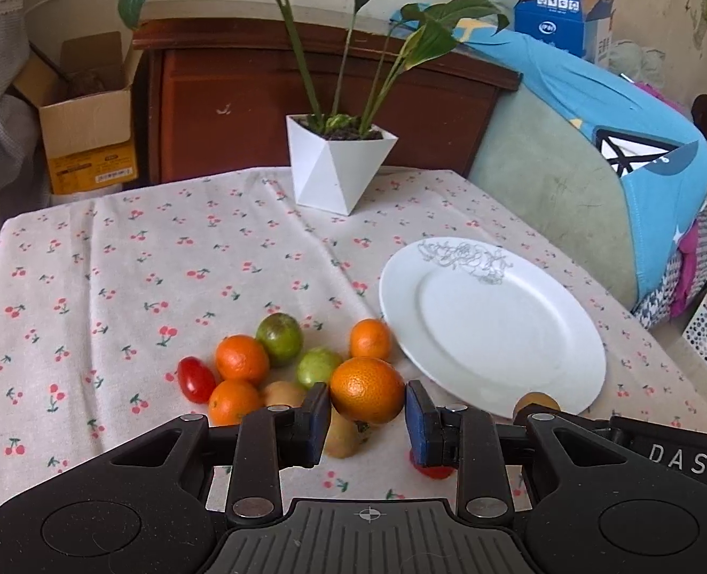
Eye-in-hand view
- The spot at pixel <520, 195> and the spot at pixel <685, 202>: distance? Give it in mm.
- 239 millimeters
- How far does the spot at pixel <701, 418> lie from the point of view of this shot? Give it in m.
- 0.266 meters
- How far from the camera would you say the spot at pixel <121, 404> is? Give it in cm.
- 18.8 centimeters
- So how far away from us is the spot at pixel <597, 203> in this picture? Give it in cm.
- 41.5 centimeters
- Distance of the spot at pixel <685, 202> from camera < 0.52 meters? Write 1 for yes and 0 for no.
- 1
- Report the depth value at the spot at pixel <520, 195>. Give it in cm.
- 51.7 centimeters
